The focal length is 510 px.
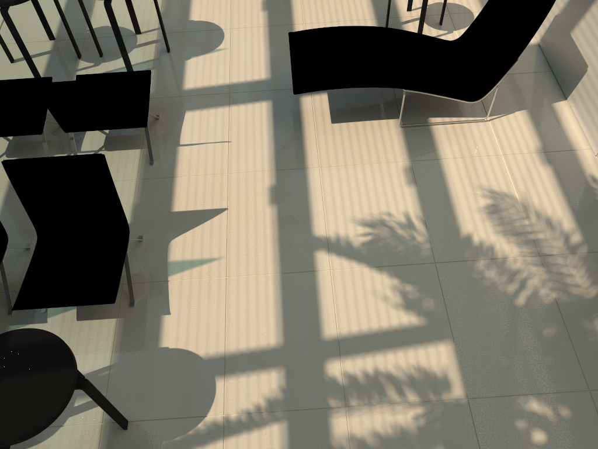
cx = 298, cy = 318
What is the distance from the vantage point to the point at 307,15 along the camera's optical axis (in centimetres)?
580

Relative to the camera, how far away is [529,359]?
3551mm

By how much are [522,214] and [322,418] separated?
243cm

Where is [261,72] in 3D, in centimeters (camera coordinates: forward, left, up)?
(529, 39, 256)

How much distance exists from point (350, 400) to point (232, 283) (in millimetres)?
1308

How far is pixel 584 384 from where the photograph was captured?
3446mm

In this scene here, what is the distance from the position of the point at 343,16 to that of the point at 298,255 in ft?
11.2

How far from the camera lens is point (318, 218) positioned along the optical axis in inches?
168

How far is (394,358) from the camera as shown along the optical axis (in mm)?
3593

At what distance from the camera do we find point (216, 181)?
4.53 meters

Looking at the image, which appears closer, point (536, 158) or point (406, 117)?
point (536, 158)

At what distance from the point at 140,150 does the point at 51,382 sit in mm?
2786

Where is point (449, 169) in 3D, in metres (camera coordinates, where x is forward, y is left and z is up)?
(4.50, -1.33, 1.33)

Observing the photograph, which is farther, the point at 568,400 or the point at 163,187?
the point at 163,187

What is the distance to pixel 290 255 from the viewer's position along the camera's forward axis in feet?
13.4

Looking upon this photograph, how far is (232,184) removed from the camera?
4.50 meters

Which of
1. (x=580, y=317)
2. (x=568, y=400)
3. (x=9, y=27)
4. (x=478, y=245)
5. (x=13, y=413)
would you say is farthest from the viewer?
(x=9, y=27)

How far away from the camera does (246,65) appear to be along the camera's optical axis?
536 centimetres

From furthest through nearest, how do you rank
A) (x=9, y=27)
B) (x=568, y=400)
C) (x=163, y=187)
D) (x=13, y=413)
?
(x=9, y=27)
(x=163, y=187)
(x=568, y=400)
(x=13, y=413)

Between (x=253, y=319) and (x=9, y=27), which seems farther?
(x=9, y=27)

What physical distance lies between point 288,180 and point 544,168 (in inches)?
88.7

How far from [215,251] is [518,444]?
8.63 feet

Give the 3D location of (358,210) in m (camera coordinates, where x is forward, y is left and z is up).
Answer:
(4.30, -0.50, 0.92)
